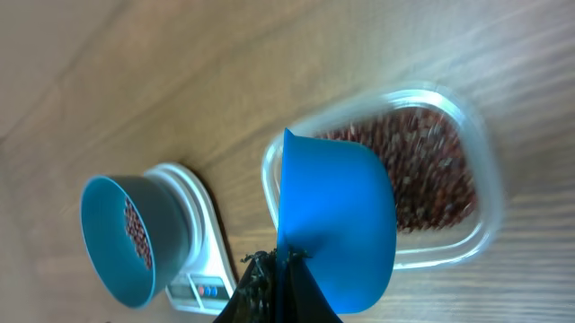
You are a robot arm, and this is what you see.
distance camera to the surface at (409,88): 24 cm.
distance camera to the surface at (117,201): 41 cm.
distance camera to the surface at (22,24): 62 cm.
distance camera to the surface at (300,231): 10 cm.
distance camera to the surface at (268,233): 35 cm.
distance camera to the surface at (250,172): 35 cm.
